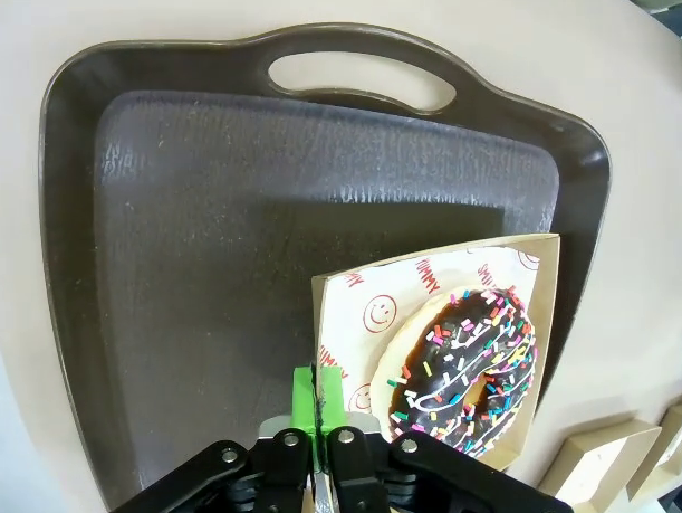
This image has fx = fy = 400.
- What's the range from the camera to the sprinkled donut seen at (435, 380)? Answer in cm. Just the number.
= 16
- For this image, determine the depth of point (426, 317). Answer in cm. Just the number.
= 16
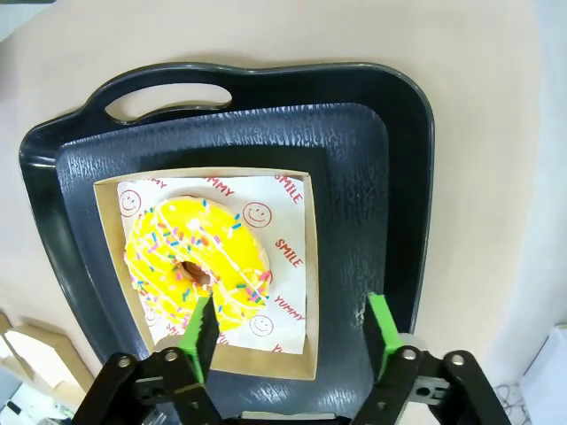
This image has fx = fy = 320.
- What's the range from the camera to point (347, 337)? Answer in cm. Just the number.
= 23
- For this image, determine the depth of point (283, 405). Answer in cm. Just the number.
= 28
